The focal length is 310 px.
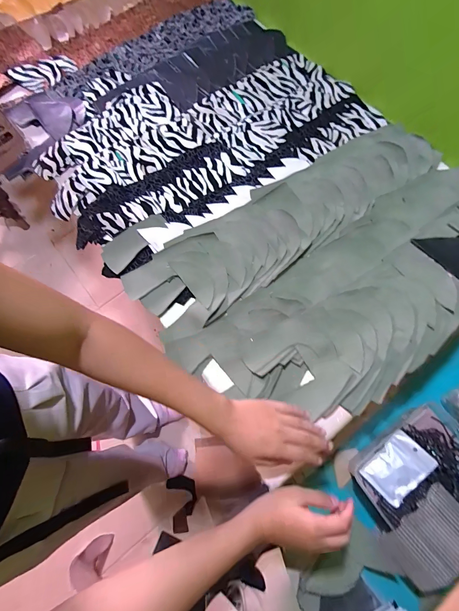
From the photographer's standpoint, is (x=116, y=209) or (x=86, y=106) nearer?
(x=116, y=209)

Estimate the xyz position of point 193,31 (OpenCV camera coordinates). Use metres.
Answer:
(-0.086, -0.651, 0.725)

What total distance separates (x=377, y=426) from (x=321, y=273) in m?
0.31

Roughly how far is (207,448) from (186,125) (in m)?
1.02

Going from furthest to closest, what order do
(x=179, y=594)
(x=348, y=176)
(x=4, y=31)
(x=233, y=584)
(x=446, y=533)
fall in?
(x=4, y=31)
(x=348, y=176)
(x=233, y=584)
(x=446, y=533)
(x=179, y=594)

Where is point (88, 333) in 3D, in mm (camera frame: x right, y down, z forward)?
(-148, 30, 321)

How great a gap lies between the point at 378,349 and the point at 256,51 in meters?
0.75

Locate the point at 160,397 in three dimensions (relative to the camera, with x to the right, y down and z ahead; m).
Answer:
(-0.081, 0.109, 0.362)

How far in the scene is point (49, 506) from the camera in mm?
490

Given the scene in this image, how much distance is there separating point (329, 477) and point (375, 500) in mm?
78

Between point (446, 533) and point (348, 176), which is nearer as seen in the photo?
point (446, 533)

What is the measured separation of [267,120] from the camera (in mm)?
627

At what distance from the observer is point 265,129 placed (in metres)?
0.62

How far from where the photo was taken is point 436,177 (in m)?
0.58

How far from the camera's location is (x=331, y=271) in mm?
523

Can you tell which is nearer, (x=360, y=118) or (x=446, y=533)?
(x=446, y=533)

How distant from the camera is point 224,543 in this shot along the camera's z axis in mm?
346

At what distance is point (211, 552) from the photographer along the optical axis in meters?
0.34

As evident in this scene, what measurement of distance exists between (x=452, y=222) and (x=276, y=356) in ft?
1.34

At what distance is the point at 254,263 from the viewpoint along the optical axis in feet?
1.74

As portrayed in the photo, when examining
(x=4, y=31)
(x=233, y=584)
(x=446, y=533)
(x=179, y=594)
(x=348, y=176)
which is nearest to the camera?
(x=179, y=594)

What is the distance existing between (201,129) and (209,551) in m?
0.70

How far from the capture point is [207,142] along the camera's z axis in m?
0.61
